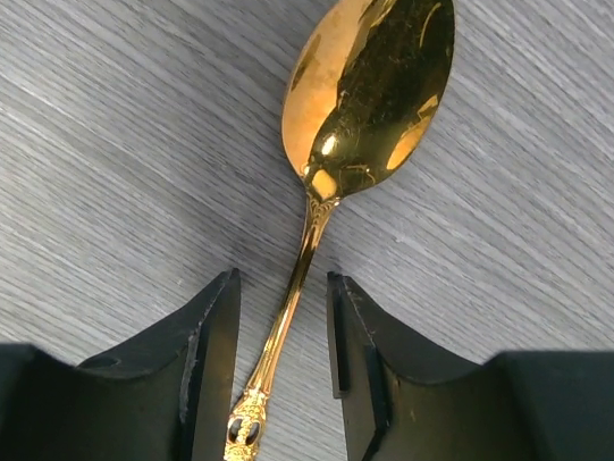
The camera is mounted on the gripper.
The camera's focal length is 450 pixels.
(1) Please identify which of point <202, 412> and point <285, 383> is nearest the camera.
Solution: Point <202, 412> sits closer.
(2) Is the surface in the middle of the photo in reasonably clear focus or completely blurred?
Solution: Reasonably clear focus
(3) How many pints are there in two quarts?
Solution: Four pints
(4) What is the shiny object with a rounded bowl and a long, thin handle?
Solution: It is a spoon.
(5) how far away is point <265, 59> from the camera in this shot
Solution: Point <265, 59> sits about 13.0 centimeters away.
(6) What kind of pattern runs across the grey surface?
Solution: Fine streaks, like wood grain
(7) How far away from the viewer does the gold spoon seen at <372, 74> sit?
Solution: Around 10.9 centimeters.
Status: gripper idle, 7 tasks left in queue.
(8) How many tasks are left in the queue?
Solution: There are 7 tasks left in the queue.
